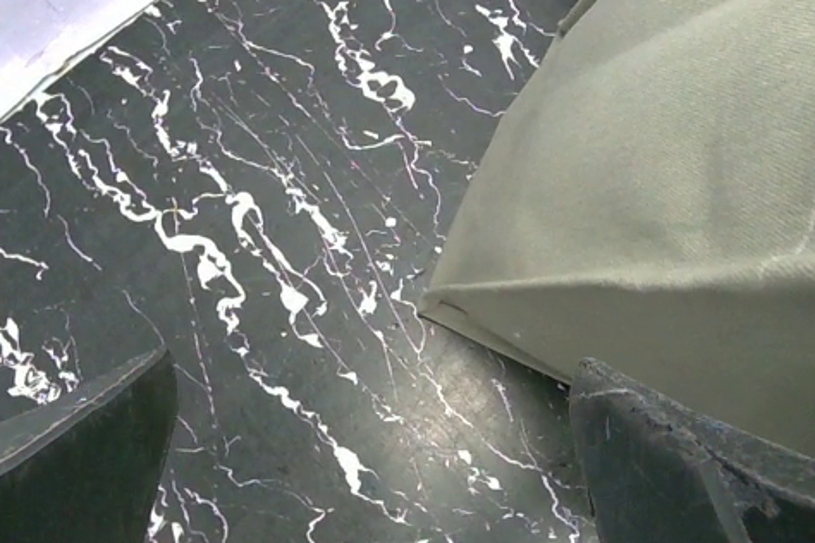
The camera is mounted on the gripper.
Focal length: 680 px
depth to the bag near (735, 164): 175 mm
left or right the bag near (735, 164): Right
